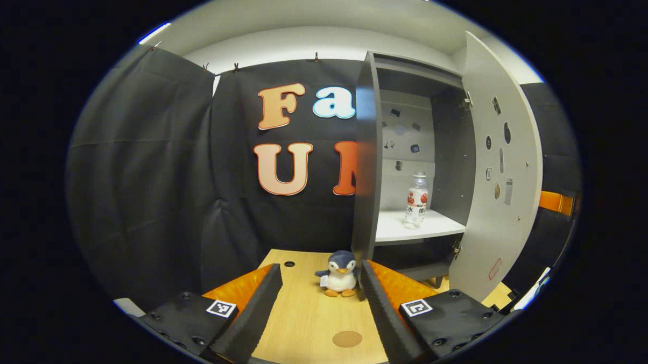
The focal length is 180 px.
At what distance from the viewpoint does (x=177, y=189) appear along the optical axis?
0.614 m

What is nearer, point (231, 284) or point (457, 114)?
point (231, 284)

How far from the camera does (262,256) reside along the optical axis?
3.422 feet

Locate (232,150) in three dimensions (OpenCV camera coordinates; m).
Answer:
(-0.544, -0.215, 0.906)

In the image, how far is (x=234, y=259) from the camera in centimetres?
90.4

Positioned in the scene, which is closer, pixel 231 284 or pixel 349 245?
pixel 231 284

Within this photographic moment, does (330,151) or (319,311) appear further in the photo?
(330,151)

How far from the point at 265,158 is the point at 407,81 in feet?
2.733

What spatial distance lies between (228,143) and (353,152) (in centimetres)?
72.9

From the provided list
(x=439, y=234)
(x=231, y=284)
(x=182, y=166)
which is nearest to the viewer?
(x=231, y=284)

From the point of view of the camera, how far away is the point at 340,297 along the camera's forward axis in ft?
1.818

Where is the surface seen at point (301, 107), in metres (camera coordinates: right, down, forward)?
(-0.130, -0.490, 0.907)

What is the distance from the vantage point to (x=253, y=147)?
0.927 metres

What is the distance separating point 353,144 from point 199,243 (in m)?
1.048

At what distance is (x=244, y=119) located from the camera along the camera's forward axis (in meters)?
0.907

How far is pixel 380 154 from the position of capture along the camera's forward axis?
42.2 centimetres

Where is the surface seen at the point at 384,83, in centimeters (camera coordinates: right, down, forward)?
(25.4, -47.2, 58.2)

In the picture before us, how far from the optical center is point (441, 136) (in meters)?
0.638

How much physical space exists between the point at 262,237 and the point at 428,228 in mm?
937

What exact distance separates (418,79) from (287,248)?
119.9 centimetres

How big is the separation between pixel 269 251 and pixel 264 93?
1.156m

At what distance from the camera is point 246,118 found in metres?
0.906

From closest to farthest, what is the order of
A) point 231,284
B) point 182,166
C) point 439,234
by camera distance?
point 231,284
point 439,234
point 182,166
